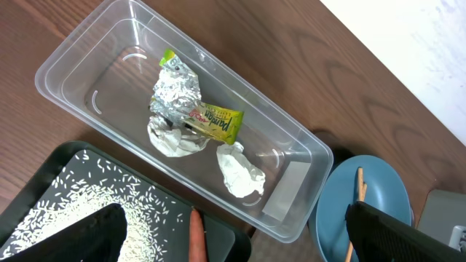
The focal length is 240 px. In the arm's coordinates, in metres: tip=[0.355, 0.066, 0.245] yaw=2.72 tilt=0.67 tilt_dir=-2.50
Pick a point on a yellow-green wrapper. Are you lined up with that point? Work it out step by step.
Yellow-green wrapper: at (215, 120)
Where the gripper would land if lowered straight down: (170, 176)
Error right in the image ~ 0.055 m
Error up in the image ~ 0.075 m
Image right, in the arm's axes = (cos(yaw), sin(yaw)) = (cos(2.72), sin(2.72)) = (-0.912, 0.409)
Image up, in the arm's axes = (-sin(yaw), cos(yaw)) = (-0.409, -0.912)
Move = error right * image right + error up * image up = 0.055 * (-0.912, 0.409) + 0.075 * (-0.409, -0.912) = (-0.081, -0.046) m
New position = tip + move = (0.355, 0.066) + (-0.081, -0.046) = (0.274, 0.020) m
Length of the move = sqrt((-0.081)**2 + (-0.046)**2) = 0.093 m
Lined up (within 0.02 m)? 0.093 >= 0.02, so no
